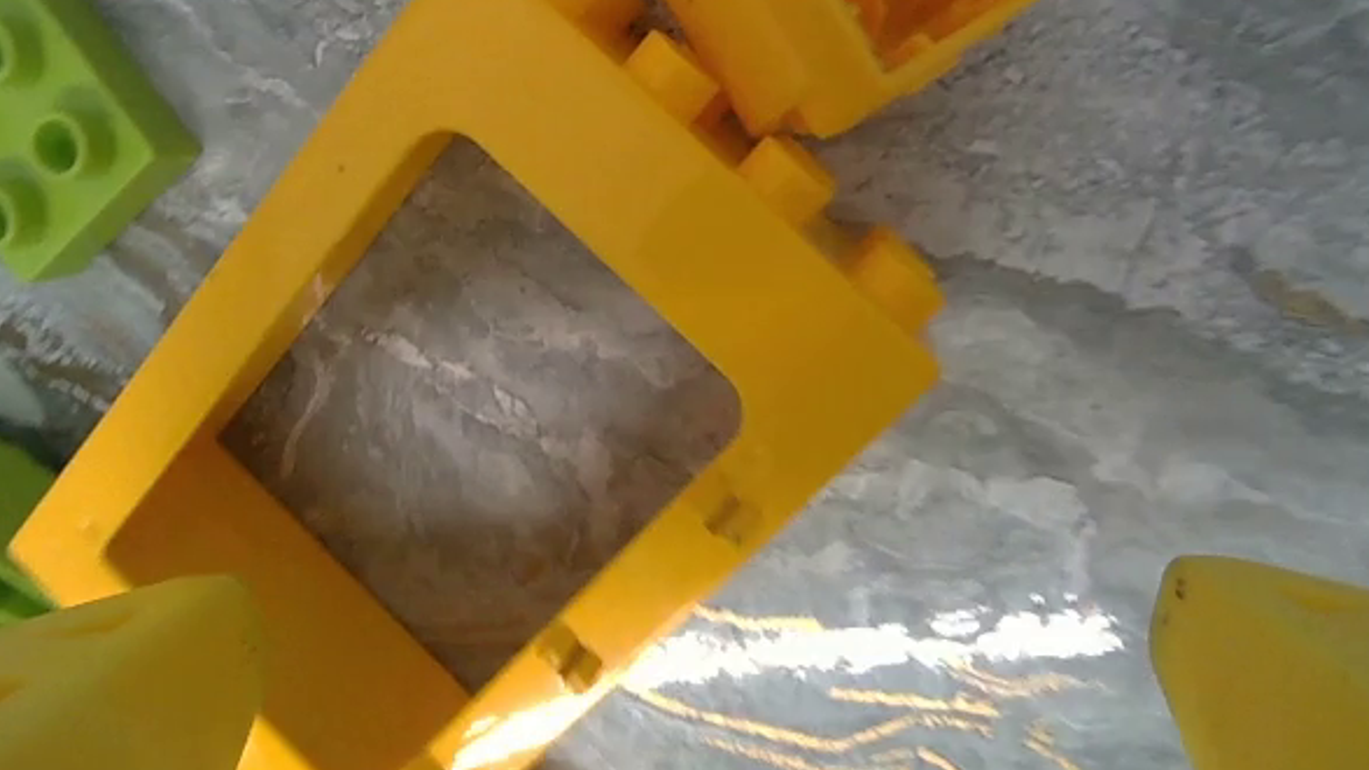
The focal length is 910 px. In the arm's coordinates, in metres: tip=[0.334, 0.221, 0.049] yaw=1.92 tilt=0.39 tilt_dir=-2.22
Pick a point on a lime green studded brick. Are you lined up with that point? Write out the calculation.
Lime green studded brick: pixel (66, 141)
Spot straight below the gripper: (712, 600)
Error right in the picture ≈ -0.097 m
Error up in the picture ≈ 0.050 m
Picture right, in the arm's axes = (cos(yaw), sin(yaw)) = (cos(1.92), sin(1.92)) = (-0.342, 0.940)
Picture up, in the arm's axes = (-sin(yaw), cos(yaw)) = (-0.940, -0.342)
Move = error right × picture right + error up × picture up = -0.097 × (-0.342, 0.940) + 0.050 × (-0.940, -0.342) = (-0.014, -0.108) m
Target = tip + move = (0.334, 0.221) + (-0.014, -0.108) = (0.320, 0.113) m
Distance to move = √((-0.014)² + (-0.108)²) = 0.109 m
Lined up (within 0.02 m)? 0.109 ≥ 0.02, so no
